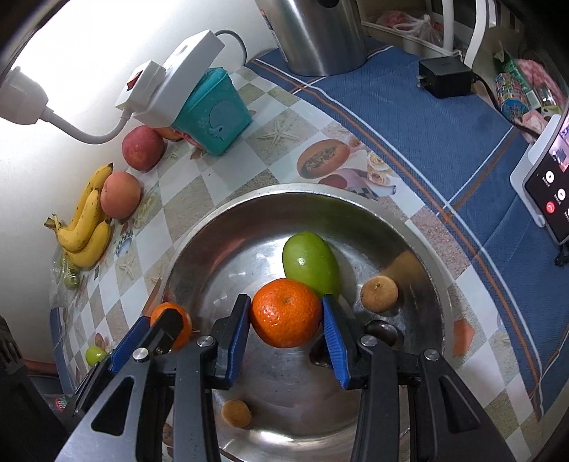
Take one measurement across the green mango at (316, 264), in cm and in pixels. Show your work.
True span ≈ 4.5 cm
Opposite edges: (284, 245), (341, 280)
Span in the image = √((341 − 284)² + (280 − 245)²) = 67 px
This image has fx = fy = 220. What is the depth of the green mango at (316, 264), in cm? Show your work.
Depth = focal length × true span ÷ span in the image = 220 × 4.5 ÷ 67 = 14.8 cm
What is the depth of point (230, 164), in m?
0.227
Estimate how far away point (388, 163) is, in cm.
16.7
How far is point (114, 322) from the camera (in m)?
0.237
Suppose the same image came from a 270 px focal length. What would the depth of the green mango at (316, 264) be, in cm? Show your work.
Depth = focal length × true span ÷ span in the image = 270 × 4.5 ÷ 67 = 18.1 cm
